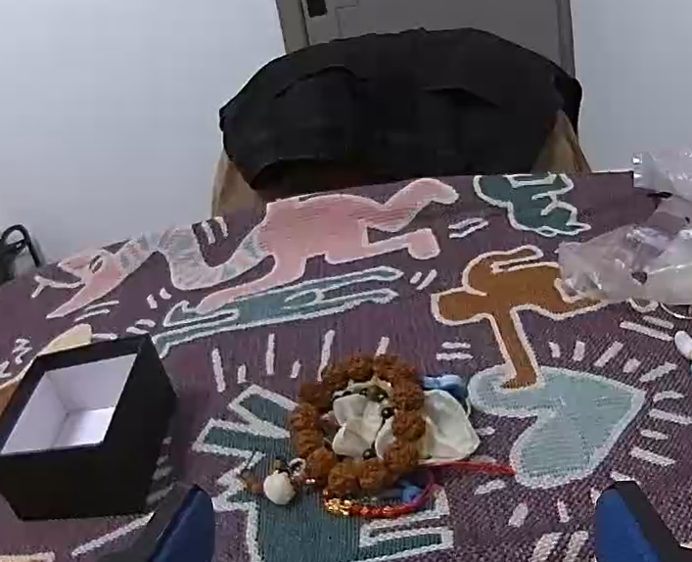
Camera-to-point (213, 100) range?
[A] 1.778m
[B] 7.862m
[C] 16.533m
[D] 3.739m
[A] 1.778m
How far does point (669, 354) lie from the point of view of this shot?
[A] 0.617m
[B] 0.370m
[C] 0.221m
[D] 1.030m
[B] 0.370m
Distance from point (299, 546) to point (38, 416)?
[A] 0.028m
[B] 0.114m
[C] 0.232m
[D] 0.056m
[C] 0.232m
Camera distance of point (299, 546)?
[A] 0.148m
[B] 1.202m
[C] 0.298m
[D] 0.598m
[C] 0.298m
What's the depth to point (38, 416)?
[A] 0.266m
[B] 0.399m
[B] 0.399m
